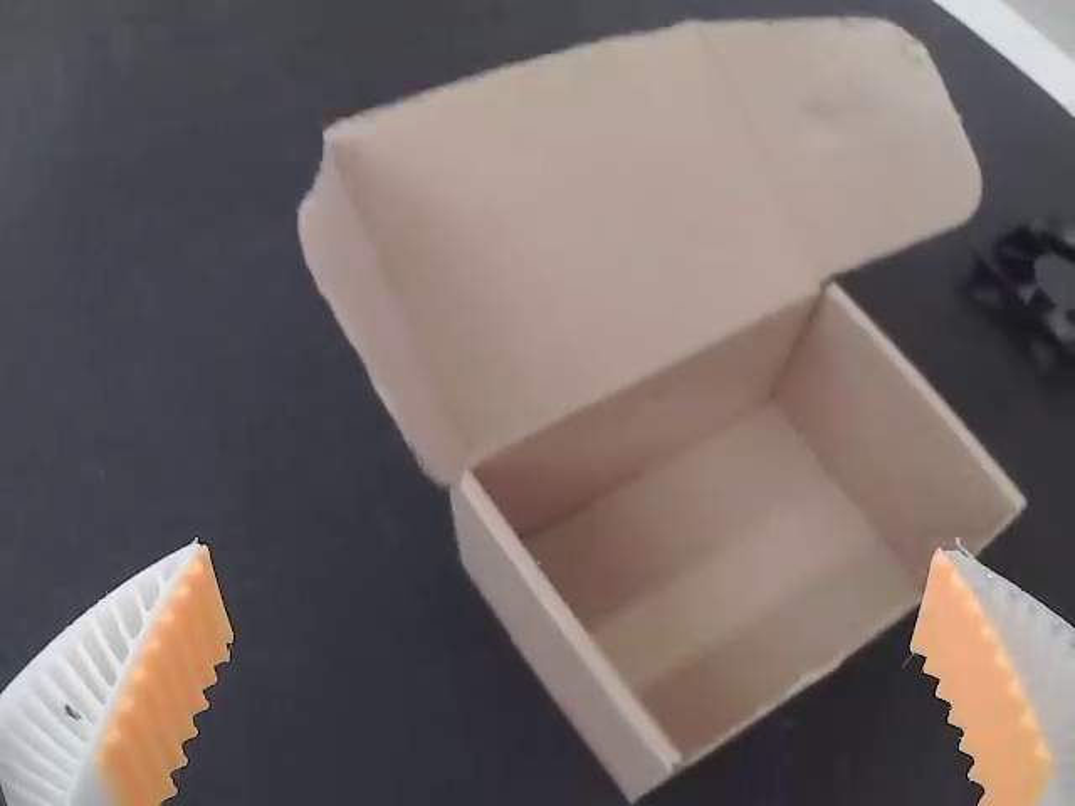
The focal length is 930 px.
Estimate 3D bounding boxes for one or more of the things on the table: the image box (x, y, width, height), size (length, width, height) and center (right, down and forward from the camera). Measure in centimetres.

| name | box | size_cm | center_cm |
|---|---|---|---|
| open cardboard box | [301, 20, 722, 778] | [22.9, 21.9, 18.3] | [5.3, -0.7, 33.2] |

